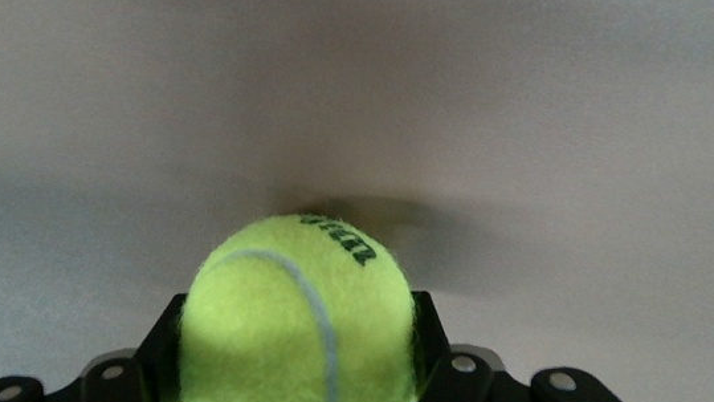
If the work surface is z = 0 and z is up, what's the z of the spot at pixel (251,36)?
Around 0 mm.
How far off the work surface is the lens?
Around 130 mm.
